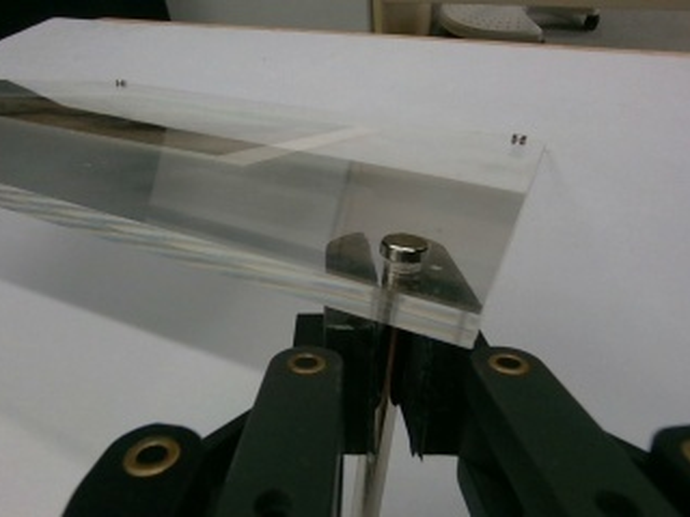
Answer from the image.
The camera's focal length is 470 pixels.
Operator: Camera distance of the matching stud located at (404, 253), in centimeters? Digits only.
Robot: 7.5
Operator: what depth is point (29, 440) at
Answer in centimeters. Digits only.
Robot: 16.9
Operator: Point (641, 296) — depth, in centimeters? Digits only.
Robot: 19.4
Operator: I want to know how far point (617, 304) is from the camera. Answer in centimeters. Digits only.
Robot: 19.2
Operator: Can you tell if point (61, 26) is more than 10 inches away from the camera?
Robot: Yes
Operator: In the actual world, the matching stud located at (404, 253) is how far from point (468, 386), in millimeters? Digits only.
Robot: 22
